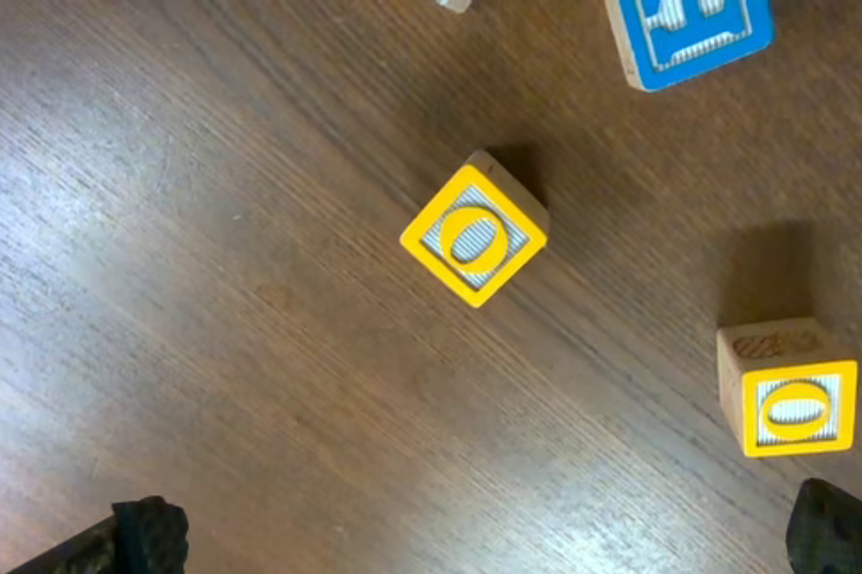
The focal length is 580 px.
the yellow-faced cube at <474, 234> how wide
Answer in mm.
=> 35 mm
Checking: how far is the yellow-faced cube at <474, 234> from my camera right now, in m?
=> 0.159 m
